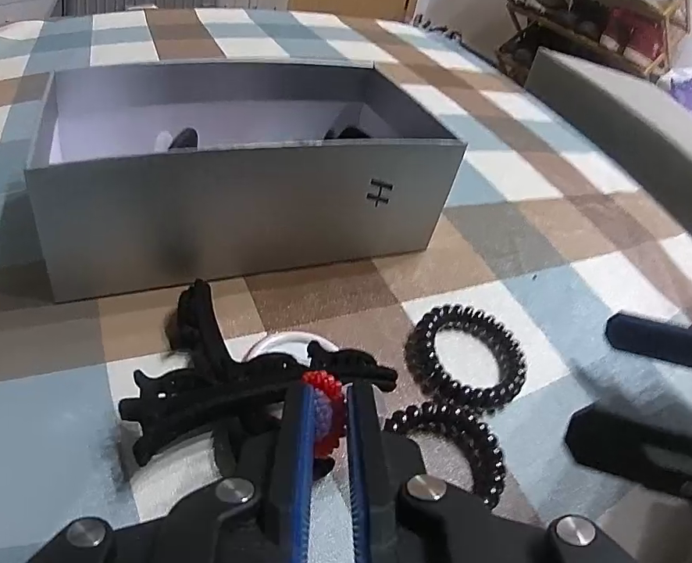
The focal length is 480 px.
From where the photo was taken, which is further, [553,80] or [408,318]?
[553,80]

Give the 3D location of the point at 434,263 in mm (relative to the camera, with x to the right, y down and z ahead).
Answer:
(45, -9, 242)

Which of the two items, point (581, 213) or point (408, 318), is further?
point (581, 213)

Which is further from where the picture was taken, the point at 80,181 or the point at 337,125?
the point at 337,125

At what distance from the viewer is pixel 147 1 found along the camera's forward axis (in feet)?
3.808

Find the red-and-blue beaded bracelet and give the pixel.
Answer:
[324, 410]

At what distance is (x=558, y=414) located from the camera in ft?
0.614

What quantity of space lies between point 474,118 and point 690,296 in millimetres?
243

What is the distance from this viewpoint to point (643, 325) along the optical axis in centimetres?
18.7

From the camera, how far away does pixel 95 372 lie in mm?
155

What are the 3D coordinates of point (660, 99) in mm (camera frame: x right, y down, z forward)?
(487, -277, 587)

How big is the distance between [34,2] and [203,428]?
5.589 feet

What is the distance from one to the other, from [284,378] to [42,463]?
8.7cm

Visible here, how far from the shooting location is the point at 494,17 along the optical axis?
1.926 m

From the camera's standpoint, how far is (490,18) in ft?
6.399

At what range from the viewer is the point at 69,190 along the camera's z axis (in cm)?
14.2

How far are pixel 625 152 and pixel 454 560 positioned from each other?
1.760 ft

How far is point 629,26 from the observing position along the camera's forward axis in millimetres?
1159
